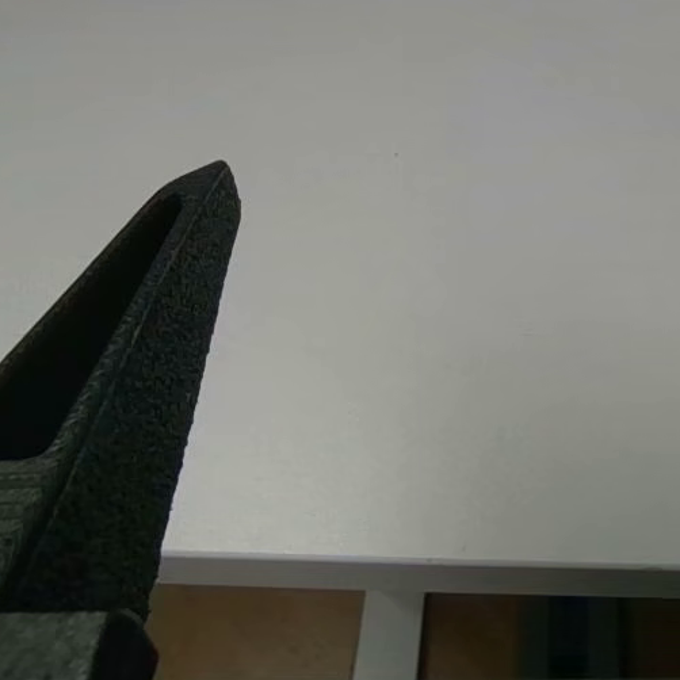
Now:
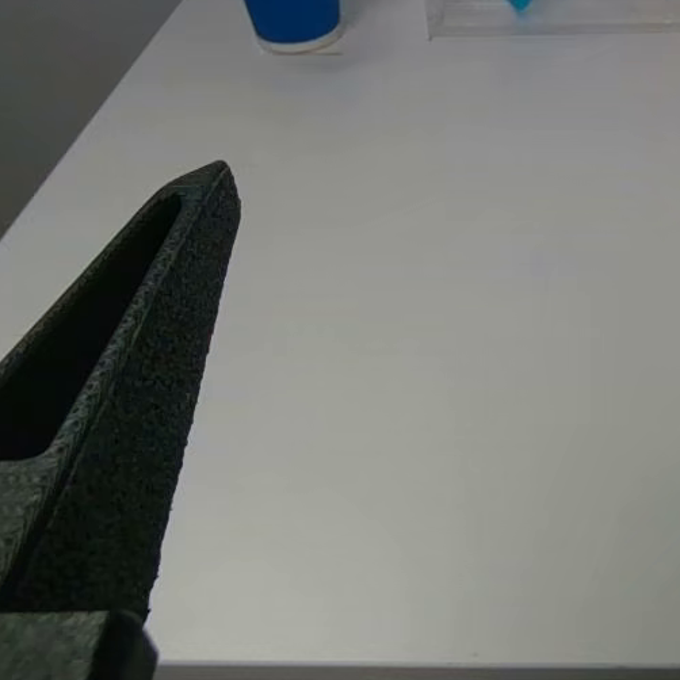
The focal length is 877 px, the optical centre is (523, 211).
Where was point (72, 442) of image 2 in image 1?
on the gripper
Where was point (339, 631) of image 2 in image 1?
[293, 519]
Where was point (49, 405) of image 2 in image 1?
on the gripper
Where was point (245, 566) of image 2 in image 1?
hidden
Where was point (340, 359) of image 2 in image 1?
[307, 196]
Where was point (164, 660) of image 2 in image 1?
hidden
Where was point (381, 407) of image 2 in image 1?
[355, 251]
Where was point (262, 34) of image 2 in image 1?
out of view
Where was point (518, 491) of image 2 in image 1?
[524, 352]
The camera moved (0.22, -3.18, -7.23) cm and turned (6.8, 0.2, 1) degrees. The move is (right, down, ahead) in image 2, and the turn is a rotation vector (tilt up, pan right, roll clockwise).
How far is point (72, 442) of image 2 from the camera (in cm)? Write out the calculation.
In image 1: it moves with the camera, so can't triangulate
Depth ≈ 7.6 cm
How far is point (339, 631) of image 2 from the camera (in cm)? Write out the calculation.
In image 1: (293, 519)
Lens distortion: small
Without the rotation = (293, 519) rotated by (-6.8, -0.2, -1) degrees = (284, 646)
Shift in x = 284 − 339 = -55 px
Pixels from centre = 284 − 523 = -239 px
Depth = (focal length × move right − pixels from centre × move ahead) / shift = (877 × 0.22 − (-239) × (-7.23)) / (-55) = (192.94 − 1727.97) / (-55) = -1535.03 / (-55) = 27.9 cm
